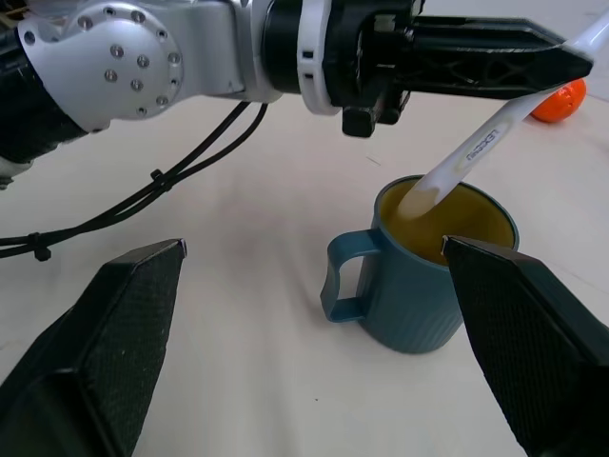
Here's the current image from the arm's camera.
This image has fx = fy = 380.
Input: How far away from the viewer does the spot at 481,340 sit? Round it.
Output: ~8 cm
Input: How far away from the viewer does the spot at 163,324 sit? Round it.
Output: ~9 cm
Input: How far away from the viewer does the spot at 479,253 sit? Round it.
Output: ~8 cm
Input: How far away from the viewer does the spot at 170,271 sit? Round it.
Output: ~9 cm
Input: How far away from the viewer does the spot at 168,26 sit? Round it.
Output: ~16 cm
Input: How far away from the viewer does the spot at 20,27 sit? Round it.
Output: ~16 cm
